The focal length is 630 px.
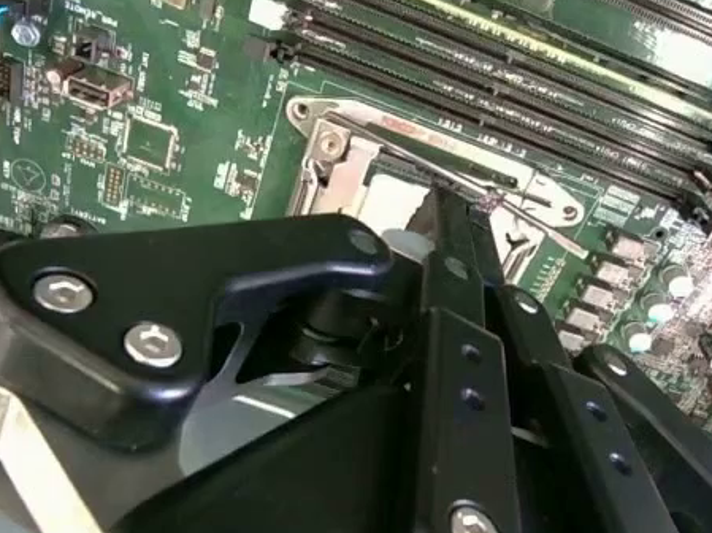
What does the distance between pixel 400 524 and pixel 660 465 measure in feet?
0.187

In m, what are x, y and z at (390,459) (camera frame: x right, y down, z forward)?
(0.004, 0.024, 0.077)

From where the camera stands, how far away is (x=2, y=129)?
0.718ft

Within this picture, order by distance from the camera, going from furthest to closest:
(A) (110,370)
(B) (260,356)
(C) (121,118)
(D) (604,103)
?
(C) (121,118) → (D) (604,103) → (B) (260,356) → (A) (110,370)

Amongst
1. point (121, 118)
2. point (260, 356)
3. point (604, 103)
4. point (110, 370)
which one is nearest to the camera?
point (110, 370)

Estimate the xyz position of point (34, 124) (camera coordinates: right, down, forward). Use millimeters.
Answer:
(-107, -47, 216)

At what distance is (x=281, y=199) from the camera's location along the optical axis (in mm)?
217

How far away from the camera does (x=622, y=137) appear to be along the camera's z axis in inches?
7.33

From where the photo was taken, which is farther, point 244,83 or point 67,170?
point 67,170

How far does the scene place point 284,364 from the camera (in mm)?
107

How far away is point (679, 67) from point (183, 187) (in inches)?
6.42

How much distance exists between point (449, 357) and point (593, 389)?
2.6 centimetres

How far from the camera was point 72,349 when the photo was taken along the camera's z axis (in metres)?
0.069

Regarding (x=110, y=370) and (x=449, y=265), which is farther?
(x=449, y=265)

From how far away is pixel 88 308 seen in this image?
7.4 centimetres

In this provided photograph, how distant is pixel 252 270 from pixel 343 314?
2.1 centimetres

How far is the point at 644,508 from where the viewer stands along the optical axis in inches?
2.94

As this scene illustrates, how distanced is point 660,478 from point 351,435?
56 mm

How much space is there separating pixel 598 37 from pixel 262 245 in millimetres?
130

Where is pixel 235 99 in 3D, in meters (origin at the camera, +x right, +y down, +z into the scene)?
(-0.038, -0.053, 0.201)

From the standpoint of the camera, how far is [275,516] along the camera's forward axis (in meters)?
0.064

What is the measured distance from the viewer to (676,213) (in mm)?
200

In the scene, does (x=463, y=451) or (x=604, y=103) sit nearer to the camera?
(x=463, y=451)
